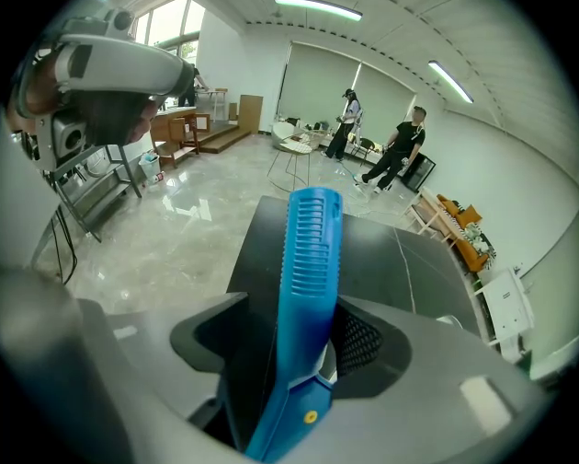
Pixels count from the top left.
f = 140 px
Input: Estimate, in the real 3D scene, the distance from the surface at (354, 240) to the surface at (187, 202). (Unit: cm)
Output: 152
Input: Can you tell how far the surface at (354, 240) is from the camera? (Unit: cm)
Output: 22
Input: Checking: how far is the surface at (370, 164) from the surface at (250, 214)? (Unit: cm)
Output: 399
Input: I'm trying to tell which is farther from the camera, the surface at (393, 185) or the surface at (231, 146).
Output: surface at (393, 185)
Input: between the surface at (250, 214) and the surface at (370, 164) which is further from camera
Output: surface at (370, 164)
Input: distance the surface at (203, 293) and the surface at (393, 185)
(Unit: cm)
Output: 410
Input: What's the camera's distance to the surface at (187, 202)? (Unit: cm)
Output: 119
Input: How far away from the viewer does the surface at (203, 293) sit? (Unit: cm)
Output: 76
